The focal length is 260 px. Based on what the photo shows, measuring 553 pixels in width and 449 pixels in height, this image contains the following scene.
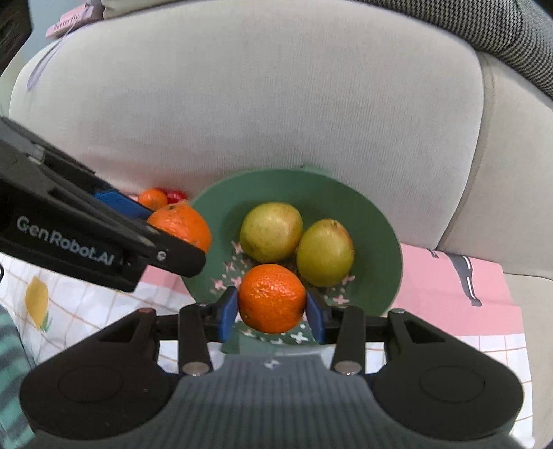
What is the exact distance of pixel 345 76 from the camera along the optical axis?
0.775 ft

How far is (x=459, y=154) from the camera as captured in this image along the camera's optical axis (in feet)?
0.814

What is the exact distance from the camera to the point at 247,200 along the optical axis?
28.6cm

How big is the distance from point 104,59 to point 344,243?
429mm

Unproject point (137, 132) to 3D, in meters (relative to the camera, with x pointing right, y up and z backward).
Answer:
(-0.201, 0.143, -0.312)

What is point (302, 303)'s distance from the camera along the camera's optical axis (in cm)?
12.4

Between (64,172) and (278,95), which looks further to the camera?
(278,95)

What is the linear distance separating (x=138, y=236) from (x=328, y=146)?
23.5 cm

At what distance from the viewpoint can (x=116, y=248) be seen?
11.4cm

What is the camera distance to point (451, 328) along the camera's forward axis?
0.263 metres

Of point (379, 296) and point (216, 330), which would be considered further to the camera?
point (379, 296)

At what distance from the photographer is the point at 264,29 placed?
0.229m

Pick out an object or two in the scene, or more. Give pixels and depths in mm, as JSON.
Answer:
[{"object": "green bowl", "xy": [377, 238], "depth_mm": 260}, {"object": "smaller orange", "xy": [271, 299], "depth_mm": 118}]

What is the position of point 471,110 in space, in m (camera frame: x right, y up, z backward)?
(0.228, 0.143, -0.214)

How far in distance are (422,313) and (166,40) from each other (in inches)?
18.89

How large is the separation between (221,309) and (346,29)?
29.5 cm

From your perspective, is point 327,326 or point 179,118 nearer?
point 327,326

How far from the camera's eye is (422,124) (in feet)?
0.797
